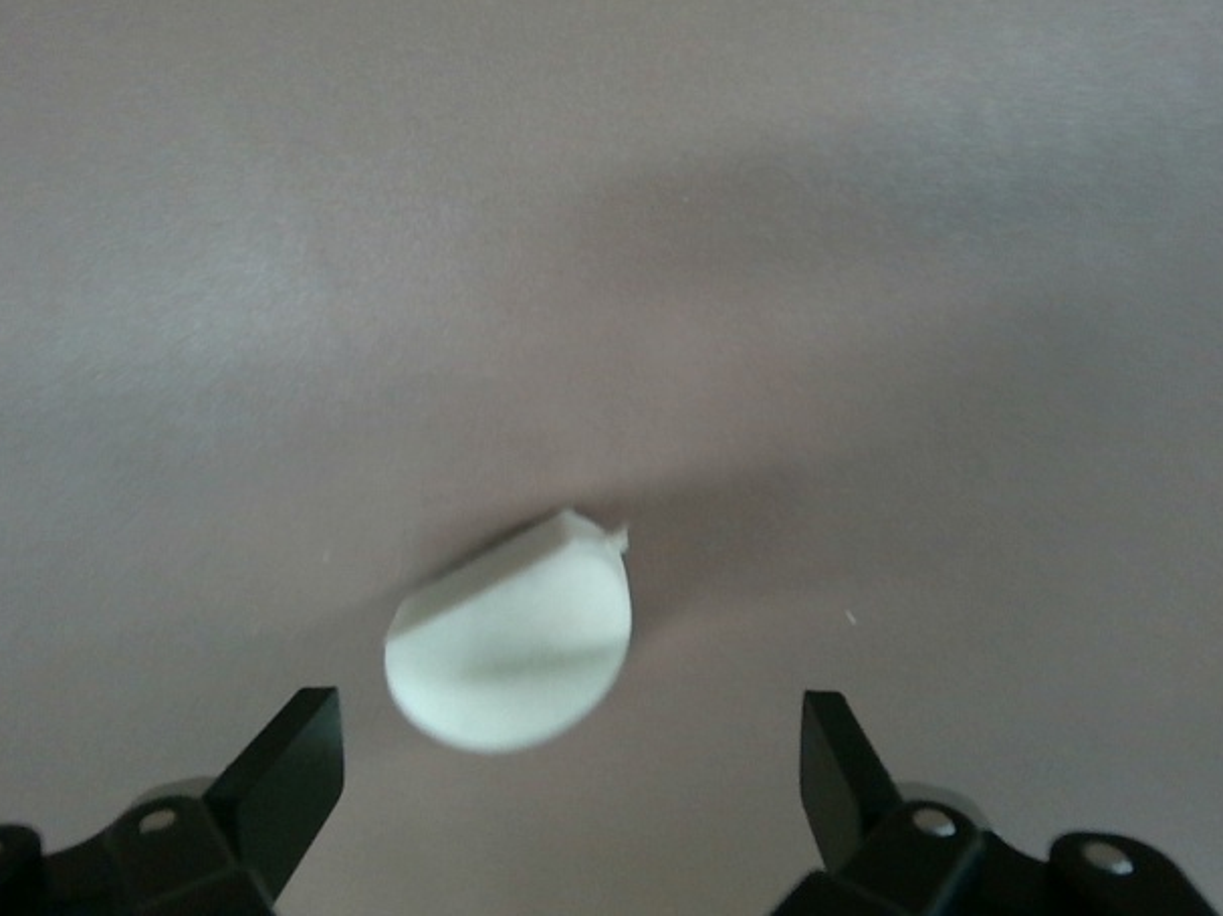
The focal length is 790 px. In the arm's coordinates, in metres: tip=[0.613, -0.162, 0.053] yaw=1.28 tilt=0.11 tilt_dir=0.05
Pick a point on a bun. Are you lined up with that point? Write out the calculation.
Bun: pixel (511, 642)
Going straight down, the gripper lands at: (574, 657)
Error right in the picture ~ -0.016 m
Error up in the picture ~ 0.005 m
Picture right, in the arm's axes = (cos(yaw), sin(yaw)) = (cos(1.28), sin(1.28)) = (0.287, 0.958)
Picture up, in the arm's axes = (-sin(yaw), cos(yaw)) = (-0.958, 0.287)
Move = error right * picture right + error up * picture up = -0.016 * (0.287, 0.958) + 0.005 * (-0.958, 0.287) = (-0.009, -0.014) m
Goal = tip + move = (0.613, -0.162) + (-0.009, -0.014) = (0.604, -0.176) m
Distance to move = sqrt((-0.009)**2 + (-0.014)**2) = 0.017 m
Lined up (within 0.02 m)? 0.017 < 0.02, so yes
